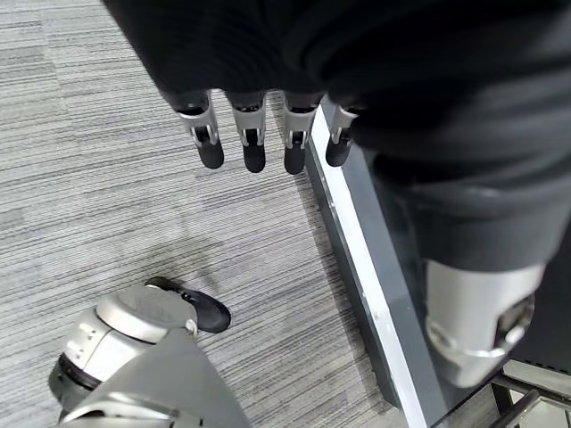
For this image, determine the depth of the spot at pixel x=457, y=395. Answer: Approx. 61 cm
How far apart, point to point, are the spot at pixel x=379, y=415 and the spot at pixel x=374, y=364? Answer: Approx. 16 cm
Tell me: the spot at pixel x=374, y=364 or the spot at pixel x=359, y=265, which is nearer the camera? Answer: The spot at pixel x=359, y=265
What's the depth to the spot at pixel x=213, y=74? Answer: Approx. 8 cm
How far is the spot at pixel x=100, y=136 to the spot at pixel x=359, y=265? Answer: Approx. 58 cm
Quick one: depth of the spot at pixel x=100, y=136? Answer: Approx. 56 cm
